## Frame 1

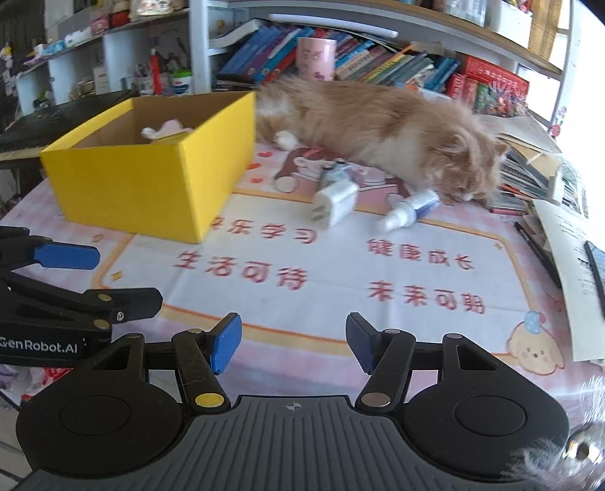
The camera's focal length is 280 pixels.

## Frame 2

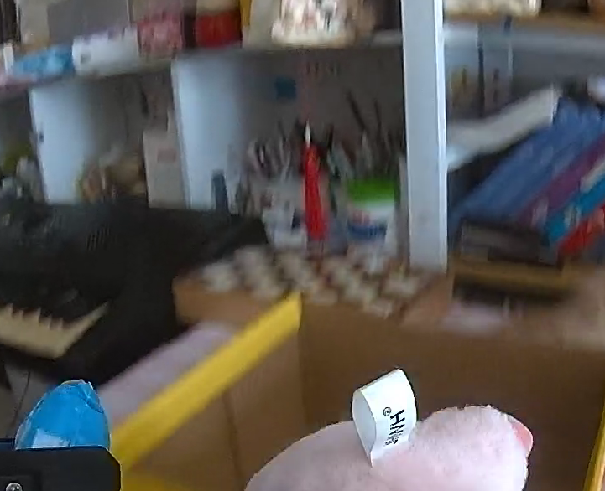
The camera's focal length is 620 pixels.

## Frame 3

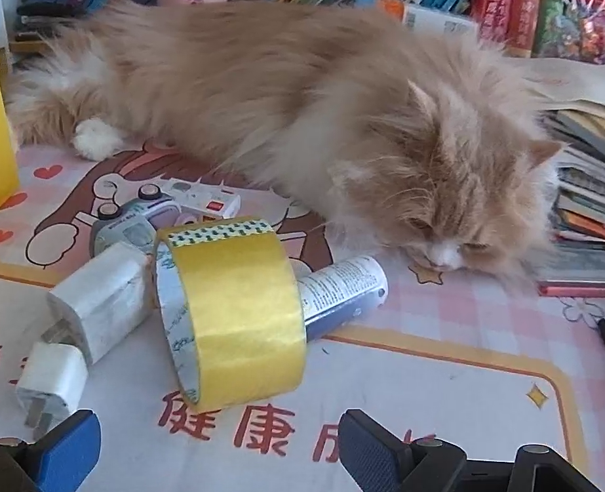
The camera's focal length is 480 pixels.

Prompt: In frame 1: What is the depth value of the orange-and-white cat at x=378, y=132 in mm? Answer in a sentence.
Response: From the lens, the orange-and-white cat at x=378, y=132 is about 436 mm away.

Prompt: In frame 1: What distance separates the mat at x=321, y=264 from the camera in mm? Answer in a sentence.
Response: The camera sees the mat at x=321, y=264 at a depth of 282 mm.

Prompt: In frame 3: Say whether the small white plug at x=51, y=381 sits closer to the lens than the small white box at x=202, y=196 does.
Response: yes

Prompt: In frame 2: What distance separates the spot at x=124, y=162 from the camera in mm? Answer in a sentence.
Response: The depth at the spot at x=124, y=162 is 1140 mm.

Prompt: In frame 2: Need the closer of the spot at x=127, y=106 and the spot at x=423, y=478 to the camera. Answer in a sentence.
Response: Looking at the spot at x=127, y=106 and the spot at x=423, y=478, what sits nearer the lens is the spot at x=423, y=478.

